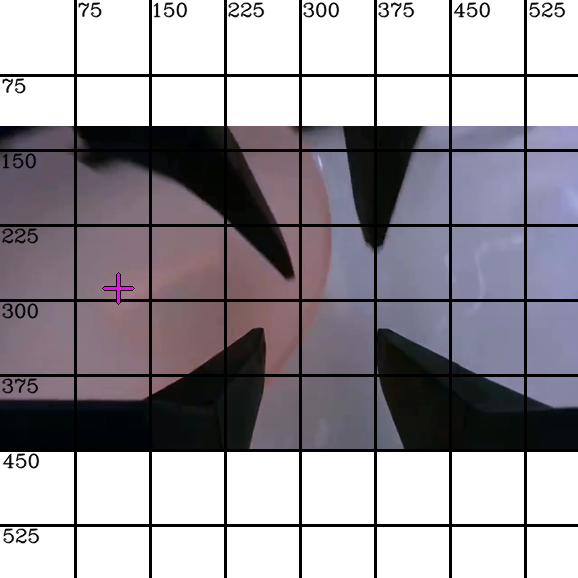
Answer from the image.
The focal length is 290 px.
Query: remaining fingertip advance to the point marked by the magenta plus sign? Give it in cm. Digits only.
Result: 10.4
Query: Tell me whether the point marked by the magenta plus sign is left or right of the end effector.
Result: left
